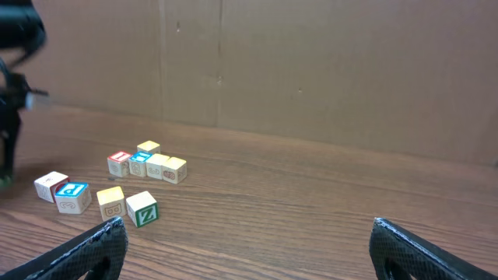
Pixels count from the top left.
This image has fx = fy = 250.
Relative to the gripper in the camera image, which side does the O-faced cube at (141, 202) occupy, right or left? left
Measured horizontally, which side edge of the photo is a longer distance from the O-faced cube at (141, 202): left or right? right
